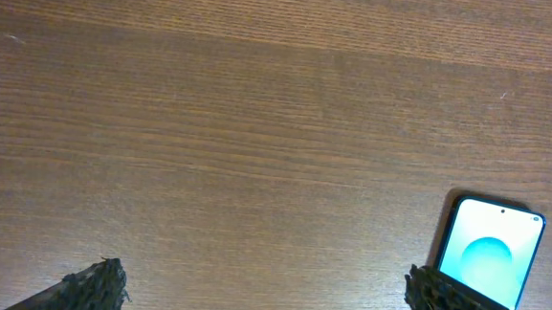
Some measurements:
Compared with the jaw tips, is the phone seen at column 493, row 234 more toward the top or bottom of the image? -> top
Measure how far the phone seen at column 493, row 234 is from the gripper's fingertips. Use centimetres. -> 24.5 centimetres
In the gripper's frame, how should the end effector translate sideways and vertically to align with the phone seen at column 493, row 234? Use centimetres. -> 18.5 centimetres to the right, then 8.9 centimetres down
